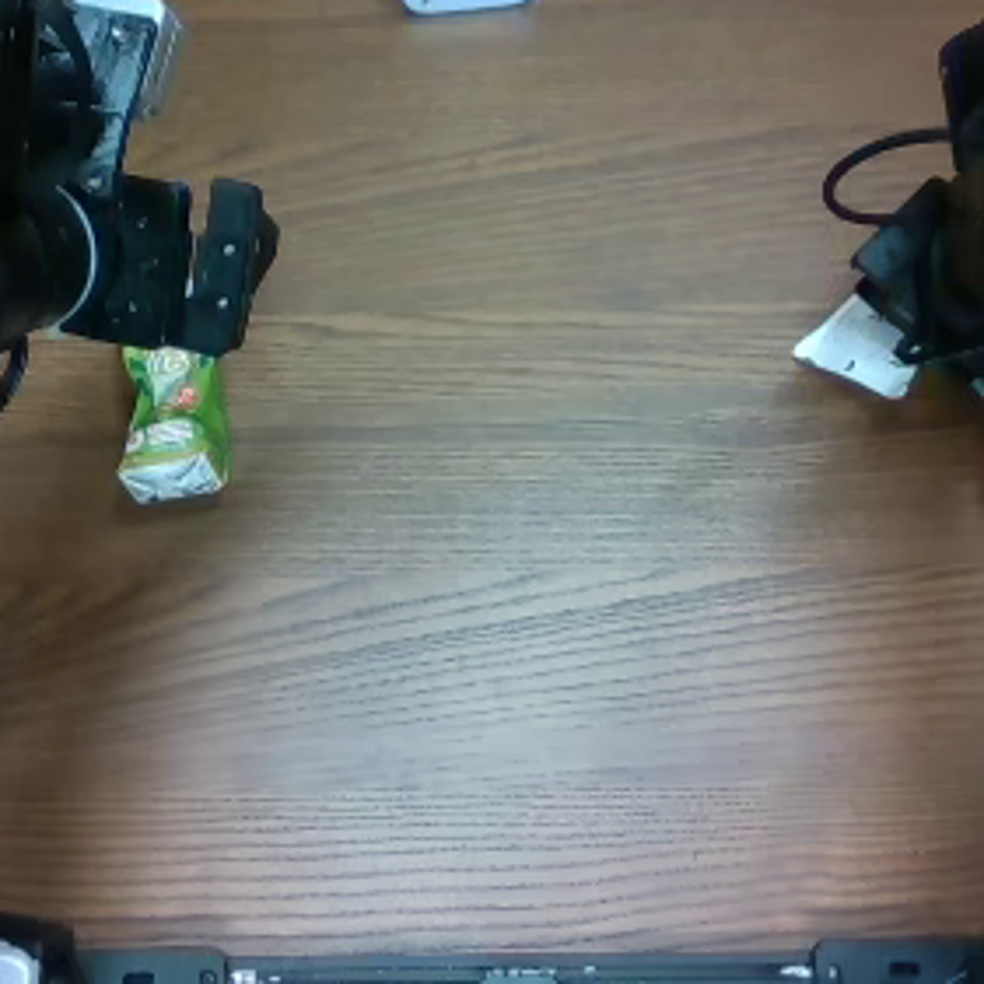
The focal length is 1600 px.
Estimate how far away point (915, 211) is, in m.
0.832
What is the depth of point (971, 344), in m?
0.816
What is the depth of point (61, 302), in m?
0.569
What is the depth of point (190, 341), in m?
0.620
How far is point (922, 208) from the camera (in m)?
0.833
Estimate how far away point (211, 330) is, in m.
0.617
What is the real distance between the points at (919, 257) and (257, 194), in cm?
38.7
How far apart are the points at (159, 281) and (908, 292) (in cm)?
42.1
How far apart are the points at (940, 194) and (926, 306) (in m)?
0.064
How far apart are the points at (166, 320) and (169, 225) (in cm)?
3.6
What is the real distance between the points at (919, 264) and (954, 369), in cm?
6.2
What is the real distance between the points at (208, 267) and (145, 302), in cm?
2.9
